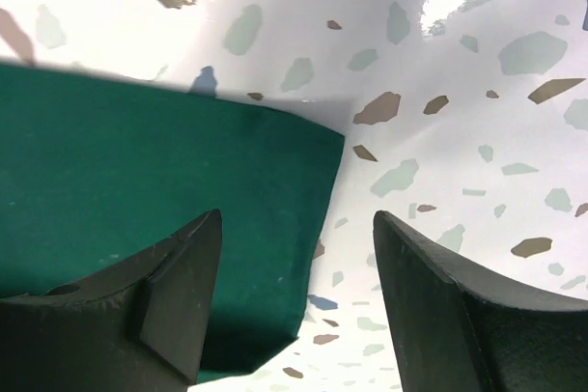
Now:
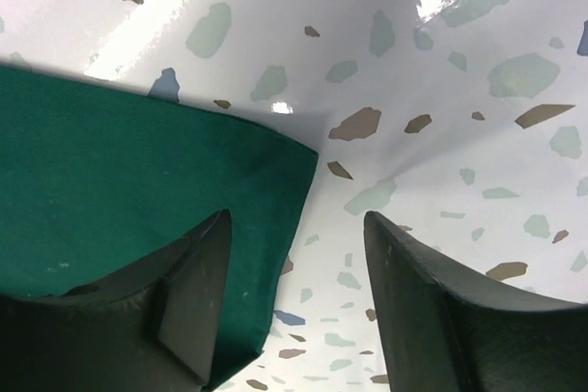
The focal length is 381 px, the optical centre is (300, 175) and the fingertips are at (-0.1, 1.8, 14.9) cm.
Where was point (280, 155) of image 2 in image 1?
[309, 141]
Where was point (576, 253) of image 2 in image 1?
out of view
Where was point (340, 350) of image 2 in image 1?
[372, 334]
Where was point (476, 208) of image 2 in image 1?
[497, 184]
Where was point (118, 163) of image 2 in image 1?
[163, 157]
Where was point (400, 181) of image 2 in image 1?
[422, 161]
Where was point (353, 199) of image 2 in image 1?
[379, 180]
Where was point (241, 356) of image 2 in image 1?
[275, 343]
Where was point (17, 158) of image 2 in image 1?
[76, 156]
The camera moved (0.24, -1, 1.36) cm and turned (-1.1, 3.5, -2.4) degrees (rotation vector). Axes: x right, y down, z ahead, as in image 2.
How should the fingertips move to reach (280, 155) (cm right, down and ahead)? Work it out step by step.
Match in image 1: (309, 141)
Lens distortion: small
Corrected for the turn = (309, 141) rotated by (1.1, -3.5, 2.4) degrees = (287, 134)
Disparity in y = 134 - 155 = -21 px
Pixels from centre = 134 - 175 = -41 px
Depth = (focal length · move down - pixels from centre · move ahead) / disparity = (381 · (-1) - (-41) · 1.36) / (-21) = (-381 - (-55.76)) / (-21) = -325.24 / (-21) = 15.5 cm
Right of the camera = (x - centre x) · depth / focal length = (280 - 300) · 15.5 / 381 = -0.8 cm
Down from the camera = (y - centre y) · depth / focal length = (155 - 175) · 15.5 / 381 = -0.8 cm
Offset = (right, down, depth) - fingertips = (-0.8, -0.8, 15.5) - (-0.1, 1.8, 14.9) = (-0.7, -2.6, 0.6) cm
Between the fingers? no
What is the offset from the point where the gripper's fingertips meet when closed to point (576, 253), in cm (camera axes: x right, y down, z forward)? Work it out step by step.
Match in image 1: out of view, so can't triangulate
Depth ≈ 18.0 cm
Right of the camera ≈ 13.3 cm
Down from the camera ≈ 3.8 cm
Offset = (right, down, depth) - fingertips = (13.3, 3.8, 18.0) - (-0.1, 1.8, 14.9) = (13.4, 2.0, 3.1) cm
Between the fingers? no
